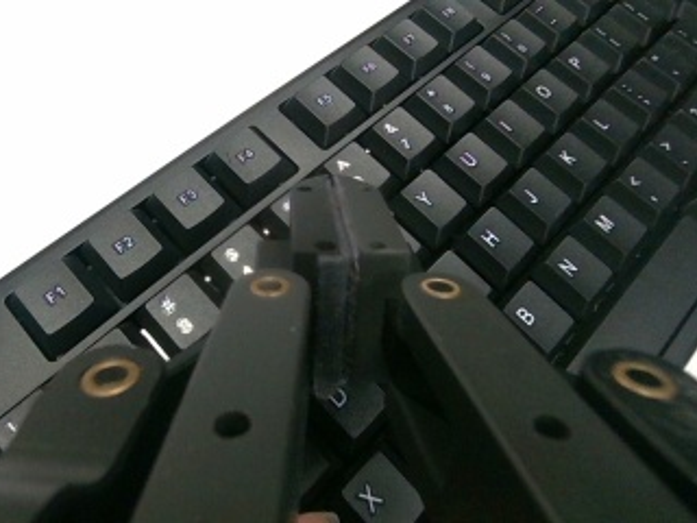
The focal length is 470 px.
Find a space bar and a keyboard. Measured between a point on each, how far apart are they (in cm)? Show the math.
Space bar: at (647, 314), depth ~ 11.7 cm
Keyboard: at (465, 208), depth ~ 12.3 cm
Gap in the image plane ~ 5.2 cm
Depth gap = 12.3 - 11.7 = 0.6 cm
Total distance = sqrt(gap in the image plane**2 + depth gap**2) = sqrt(5.2**2 + 0.6**2) = 5.2 cm
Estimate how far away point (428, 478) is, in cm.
7.4
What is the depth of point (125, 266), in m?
0.108
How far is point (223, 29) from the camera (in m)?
0.170
